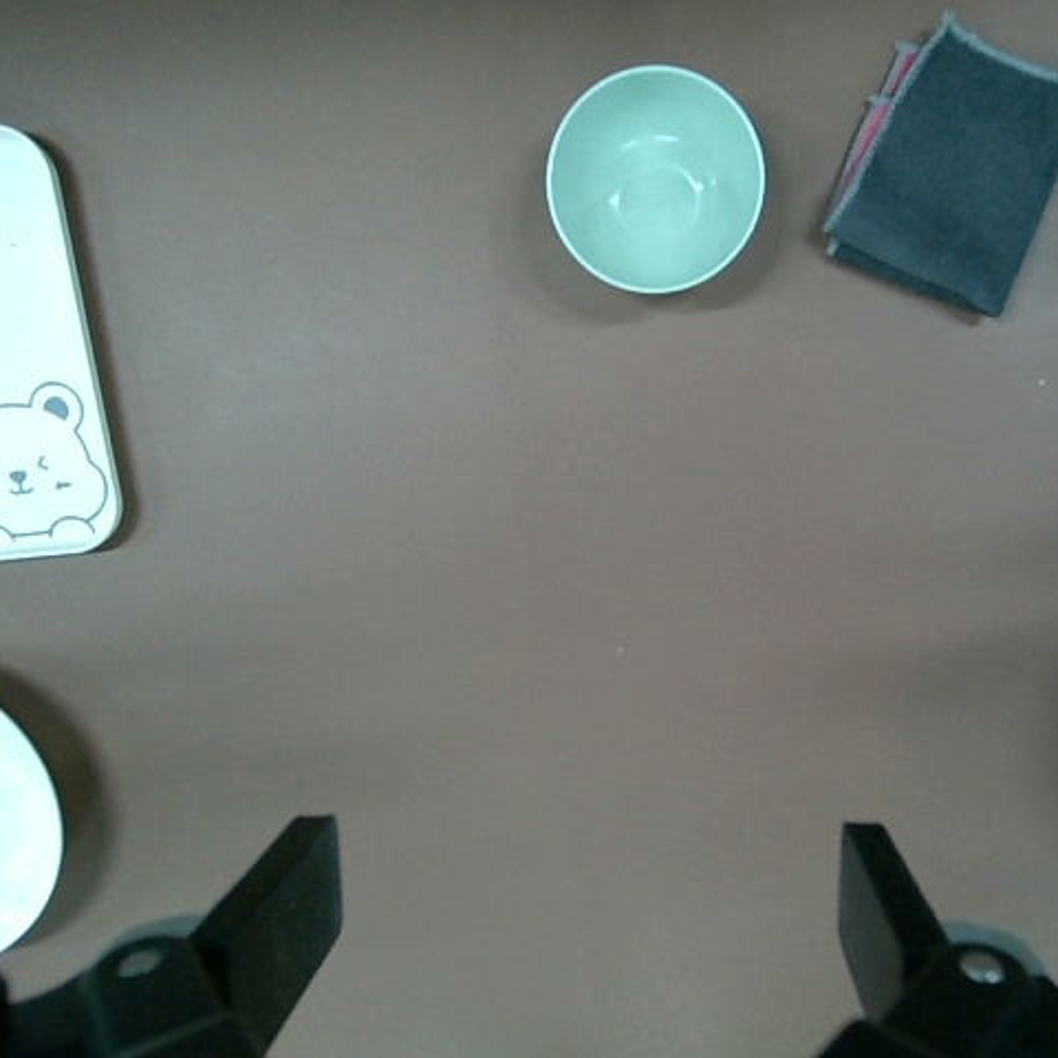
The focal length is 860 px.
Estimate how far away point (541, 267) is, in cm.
53.2
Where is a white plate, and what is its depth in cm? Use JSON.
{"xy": [27, 461], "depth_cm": 55.4}
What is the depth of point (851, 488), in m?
0.54
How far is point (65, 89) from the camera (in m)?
0.53
